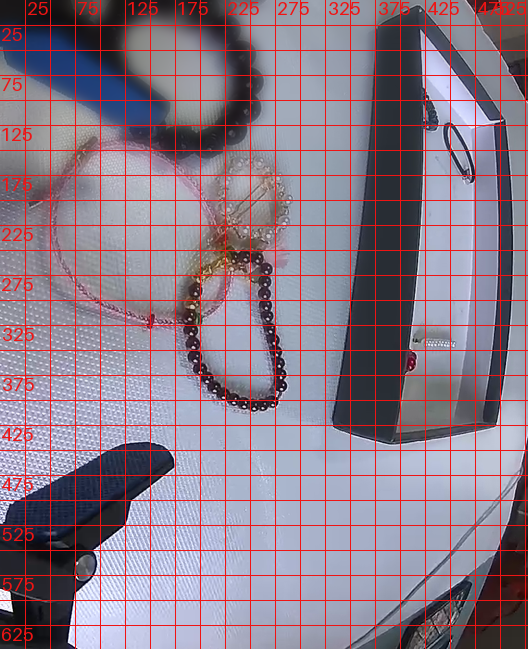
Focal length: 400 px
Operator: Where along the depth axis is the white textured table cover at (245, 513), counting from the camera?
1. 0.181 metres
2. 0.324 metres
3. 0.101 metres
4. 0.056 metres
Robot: 1
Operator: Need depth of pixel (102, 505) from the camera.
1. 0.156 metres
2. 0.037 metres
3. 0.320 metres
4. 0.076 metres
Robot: 4
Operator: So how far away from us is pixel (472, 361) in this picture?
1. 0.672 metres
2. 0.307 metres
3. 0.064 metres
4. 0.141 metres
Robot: 2
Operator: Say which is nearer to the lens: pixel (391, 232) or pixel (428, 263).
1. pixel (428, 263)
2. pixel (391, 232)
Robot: 2
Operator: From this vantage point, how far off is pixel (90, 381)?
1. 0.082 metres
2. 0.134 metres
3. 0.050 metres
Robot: 2
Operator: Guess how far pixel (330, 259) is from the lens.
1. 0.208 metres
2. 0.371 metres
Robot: 1
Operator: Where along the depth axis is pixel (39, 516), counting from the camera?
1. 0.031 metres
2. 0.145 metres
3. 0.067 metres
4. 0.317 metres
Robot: 3
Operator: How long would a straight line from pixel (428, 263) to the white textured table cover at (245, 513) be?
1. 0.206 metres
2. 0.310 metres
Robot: 1
